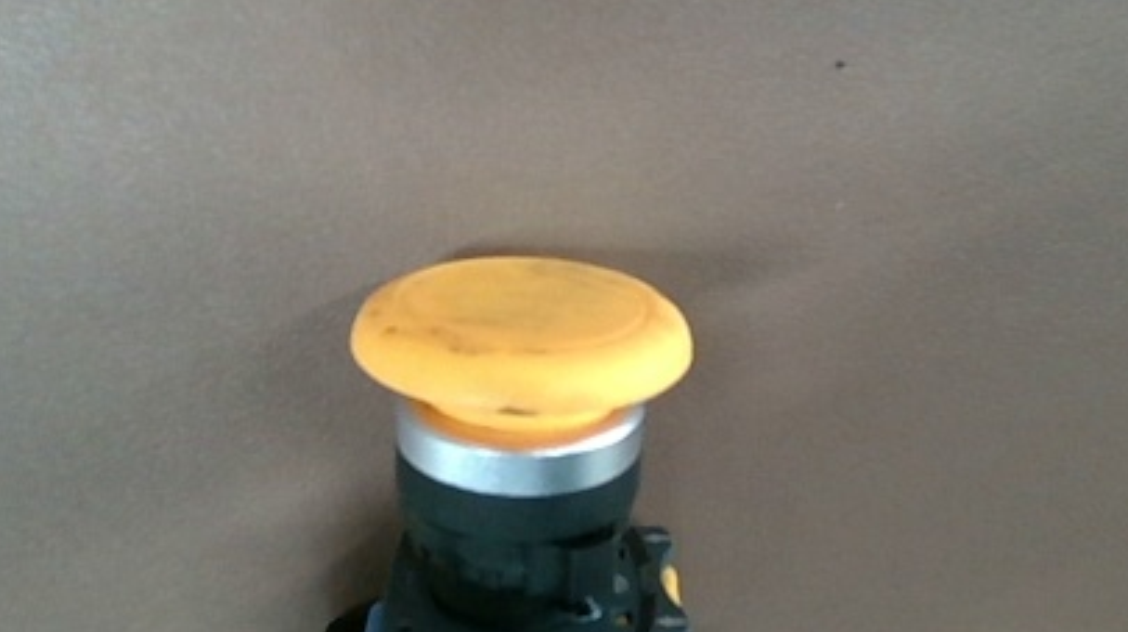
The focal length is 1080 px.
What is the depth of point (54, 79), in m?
0.131
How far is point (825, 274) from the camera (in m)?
0.147
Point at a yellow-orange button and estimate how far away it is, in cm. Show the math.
Position in the image: (522, 349)
Edges: (355, 352), (689, 352)
Size in the image = 689 − 355 = 334 px
Real size ≈ 3.8 cm
Distance from the camera = focal length × real size / size in the image = 1080 × 3.8 / 334 = 12.3 cm
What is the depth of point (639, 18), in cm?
13.6
